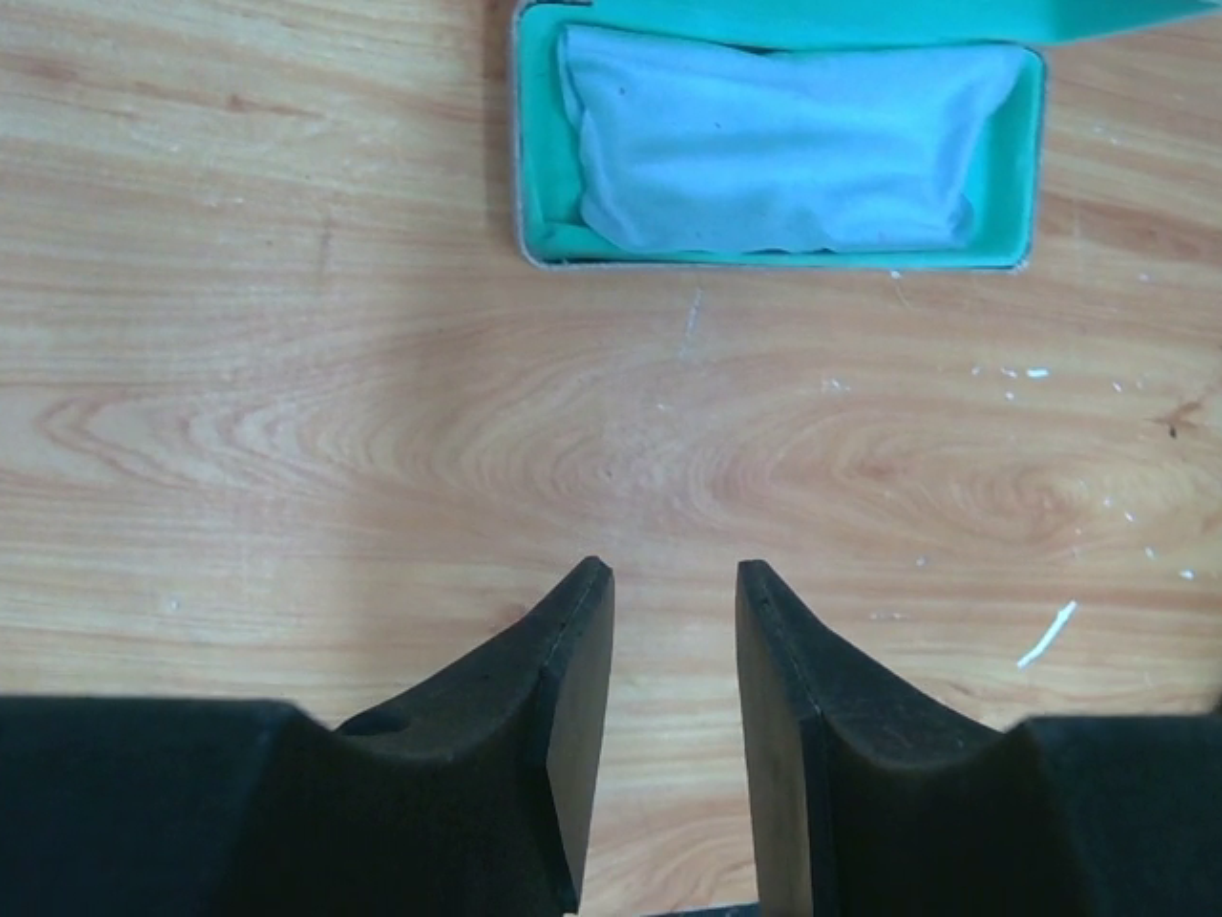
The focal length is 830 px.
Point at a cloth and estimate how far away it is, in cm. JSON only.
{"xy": [749, 151], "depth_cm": 23.5}
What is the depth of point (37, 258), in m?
0.194
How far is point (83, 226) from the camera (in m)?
0.195
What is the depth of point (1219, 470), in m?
0.333
